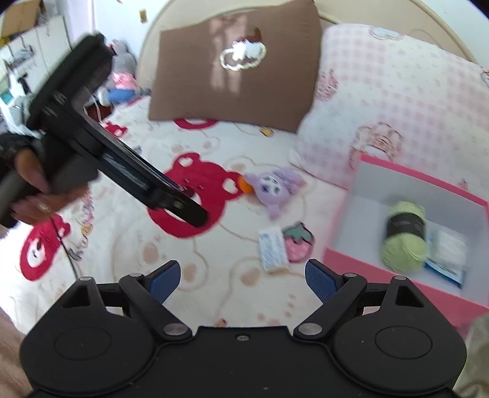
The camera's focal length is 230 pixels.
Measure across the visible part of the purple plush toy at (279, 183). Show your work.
Physical size ≈ 9.6 cm
Edges: (258, 197), (296, 172)
Size in the image = sqrt((296 - 258)^2 + (197 - 172)^2) = 45 px
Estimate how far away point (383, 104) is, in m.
0.351
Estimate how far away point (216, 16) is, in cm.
52.7
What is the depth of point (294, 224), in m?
0.417
